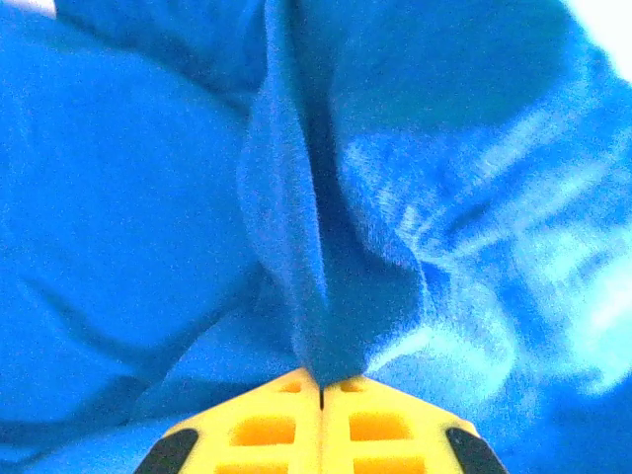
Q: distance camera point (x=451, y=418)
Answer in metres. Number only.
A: 0.067
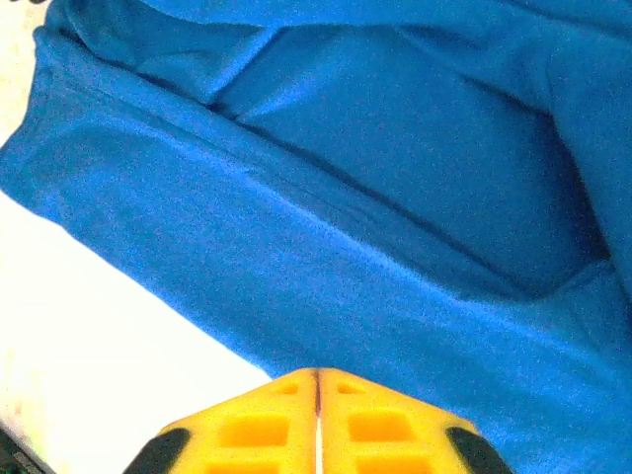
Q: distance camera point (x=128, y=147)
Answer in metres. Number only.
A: 0.260
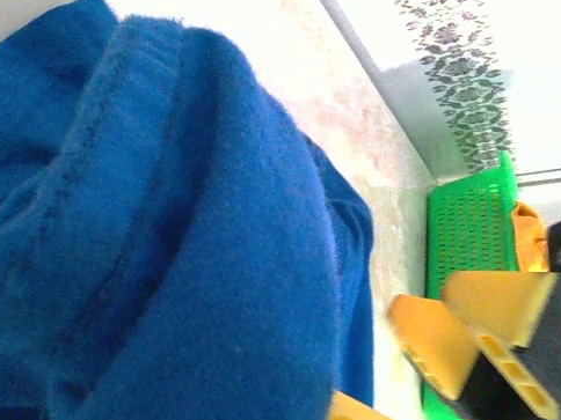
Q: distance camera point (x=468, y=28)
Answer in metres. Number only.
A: 0.450
